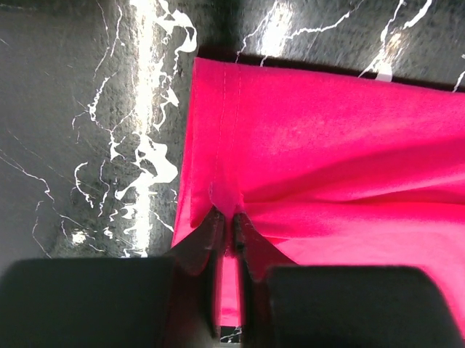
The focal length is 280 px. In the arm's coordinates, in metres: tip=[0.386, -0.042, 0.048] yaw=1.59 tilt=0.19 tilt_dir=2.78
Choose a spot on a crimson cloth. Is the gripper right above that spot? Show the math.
Crimson cloth: at (343, 167)
Spot straight below the gripper: (228, 199)
Gap right in the image ≈ 0.068 m
Gap up in the image ≈ 0.008 m
Image right, in the arm's axes = (cos(yaw), sin(yaw)) = (cos(1.59), sin(1.59)) = (-0.019, 1.000)
Image up, in the arm's axes = (-sin(yaw), cos(yaw)) = (-1.000, -0.019)
Move = gap right × image right + gap up × image up = 0.068 × (-0.019, 1.000) + 0.008 × (-1.000, -0.019) = (-0.009, 0.068) m
New position = tip + move = (0.386, -0.042) + (-0.009, 0.068) = (0.377, 0.026) m
Length of the move = √((-0.009)² + 0.068²) = 0.069 m
Lined up (within 0.02 m)? 0.069 ≥ 0.02, so no
